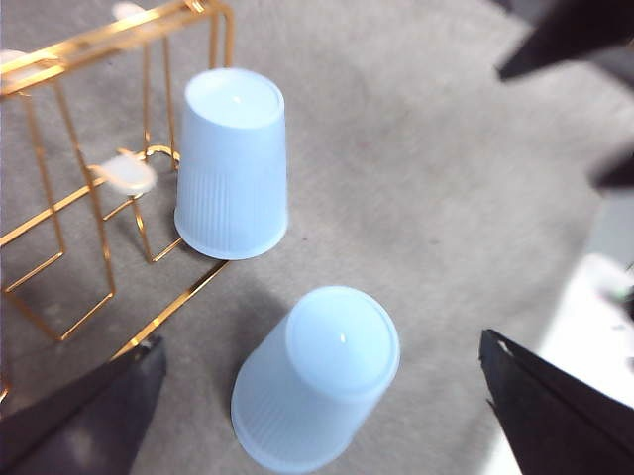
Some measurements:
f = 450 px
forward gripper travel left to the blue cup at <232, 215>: 0.175 m
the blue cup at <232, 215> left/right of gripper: Left
